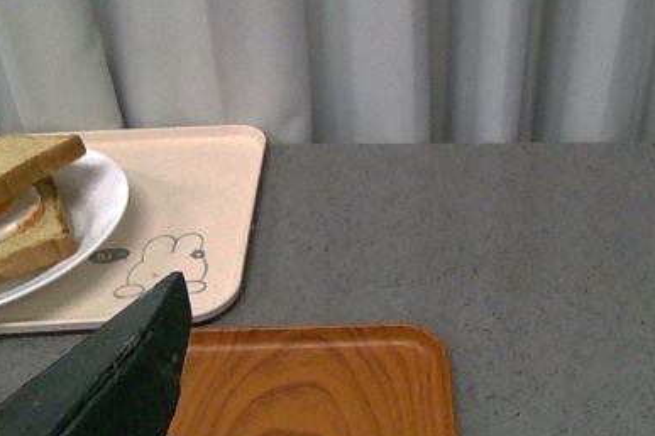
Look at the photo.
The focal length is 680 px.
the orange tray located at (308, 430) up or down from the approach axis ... down
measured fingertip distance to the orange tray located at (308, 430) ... 33.8 centimeters
